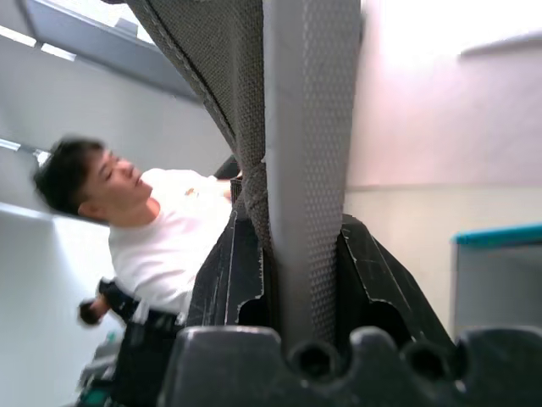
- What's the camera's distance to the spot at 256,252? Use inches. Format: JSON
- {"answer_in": 2.6}
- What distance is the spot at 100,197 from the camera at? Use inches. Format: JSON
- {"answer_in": 33.6}
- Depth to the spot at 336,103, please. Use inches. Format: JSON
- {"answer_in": 2.5}
